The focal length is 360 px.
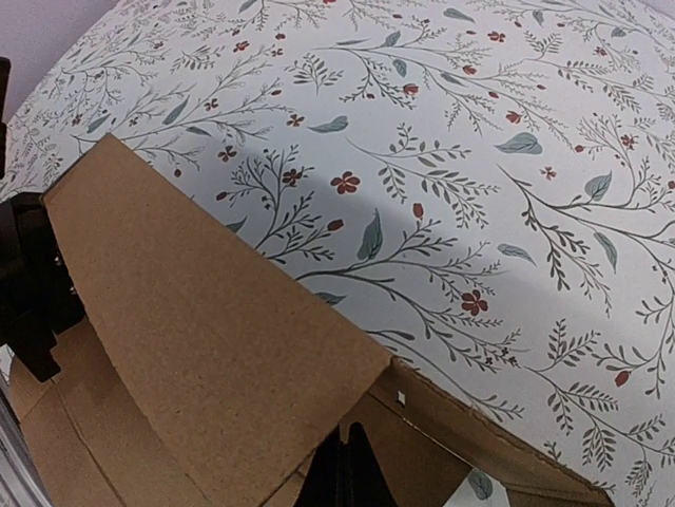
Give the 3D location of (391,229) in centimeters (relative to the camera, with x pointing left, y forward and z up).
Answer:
(-3.0, 20.5, 1.2)

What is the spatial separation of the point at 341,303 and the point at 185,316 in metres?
0.12

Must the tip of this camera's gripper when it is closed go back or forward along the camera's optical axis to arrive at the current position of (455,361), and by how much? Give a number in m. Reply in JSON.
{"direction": "forward", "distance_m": 0.079}

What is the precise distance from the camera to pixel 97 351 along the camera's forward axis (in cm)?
19.3

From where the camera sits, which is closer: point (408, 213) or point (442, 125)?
point (408, 213)

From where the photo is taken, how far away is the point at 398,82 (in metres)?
0.25

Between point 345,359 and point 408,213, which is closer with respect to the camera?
point 345,359

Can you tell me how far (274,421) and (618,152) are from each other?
27.4cm

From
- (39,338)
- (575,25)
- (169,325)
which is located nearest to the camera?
(169,325)

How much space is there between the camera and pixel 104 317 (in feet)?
0.29

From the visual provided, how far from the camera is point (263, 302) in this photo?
0.278 feet

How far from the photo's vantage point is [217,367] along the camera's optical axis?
77mm

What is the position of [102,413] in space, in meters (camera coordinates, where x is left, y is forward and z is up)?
(0.145, 0.173, -0.100)

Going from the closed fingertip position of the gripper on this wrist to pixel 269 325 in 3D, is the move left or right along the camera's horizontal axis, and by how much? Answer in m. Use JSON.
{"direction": "left", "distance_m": 0.017}

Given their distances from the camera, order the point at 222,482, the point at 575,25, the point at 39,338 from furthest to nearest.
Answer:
1. the point at 575,25
2. the point at 39,338
3. the point at 222,482

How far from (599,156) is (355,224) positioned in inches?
7.10

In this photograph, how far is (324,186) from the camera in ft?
0.73

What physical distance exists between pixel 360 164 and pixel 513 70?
154mm

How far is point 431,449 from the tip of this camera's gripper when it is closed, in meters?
0.09

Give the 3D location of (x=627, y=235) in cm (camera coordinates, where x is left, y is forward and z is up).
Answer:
(-18.3, 17.8, 1.0)

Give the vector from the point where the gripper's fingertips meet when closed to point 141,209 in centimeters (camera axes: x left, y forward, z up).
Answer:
(6.9, 1.7, 6.7)

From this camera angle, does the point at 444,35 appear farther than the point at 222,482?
Yes

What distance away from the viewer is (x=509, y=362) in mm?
167

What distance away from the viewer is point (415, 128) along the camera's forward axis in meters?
0.23

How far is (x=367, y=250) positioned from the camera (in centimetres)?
20.3

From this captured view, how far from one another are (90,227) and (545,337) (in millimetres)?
218

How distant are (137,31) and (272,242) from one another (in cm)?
40.0
